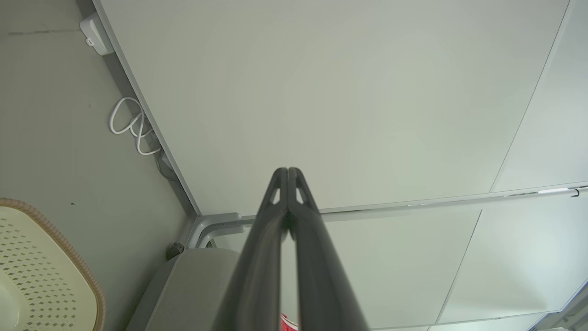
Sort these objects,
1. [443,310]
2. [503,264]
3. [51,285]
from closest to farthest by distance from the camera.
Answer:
[51,285] < [503,264] < [443,310]

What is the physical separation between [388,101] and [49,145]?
0.85 m

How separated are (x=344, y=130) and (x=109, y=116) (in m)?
0.70

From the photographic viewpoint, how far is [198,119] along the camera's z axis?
27.85 inches

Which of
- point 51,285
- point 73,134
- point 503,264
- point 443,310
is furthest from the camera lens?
point 443,310

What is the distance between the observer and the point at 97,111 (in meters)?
0.59

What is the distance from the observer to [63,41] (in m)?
0.51

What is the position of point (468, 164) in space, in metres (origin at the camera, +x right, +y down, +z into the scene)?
(0.622, 0.022, 0.790)

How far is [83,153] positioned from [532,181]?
4.845 feet

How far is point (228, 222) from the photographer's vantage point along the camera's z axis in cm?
98.6

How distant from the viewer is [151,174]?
77.9 cm

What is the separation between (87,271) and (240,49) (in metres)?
0.57

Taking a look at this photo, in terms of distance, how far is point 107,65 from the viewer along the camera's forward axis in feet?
2.08

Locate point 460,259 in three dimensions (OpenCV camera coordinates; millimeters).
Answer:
(811, 489, 1069)

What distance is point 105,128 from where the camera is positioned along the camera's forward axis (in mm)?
611

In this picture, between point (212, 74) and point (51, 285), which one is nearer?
point (51, 285)

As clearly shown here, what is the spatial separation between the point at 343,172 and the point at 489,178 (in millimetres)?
553

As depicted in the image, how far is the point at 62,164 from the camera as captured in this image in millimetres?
485

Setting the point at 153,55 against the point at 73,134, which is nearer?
the point at 73,134

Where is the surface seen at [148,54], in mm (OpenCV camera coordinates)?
(-395, -286, 601)

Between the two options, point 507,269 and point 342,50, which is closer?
point 342,50

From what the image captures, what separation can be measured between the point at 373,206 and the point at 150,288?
2.630 ft

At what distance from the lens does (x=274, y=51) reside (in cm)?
59.9
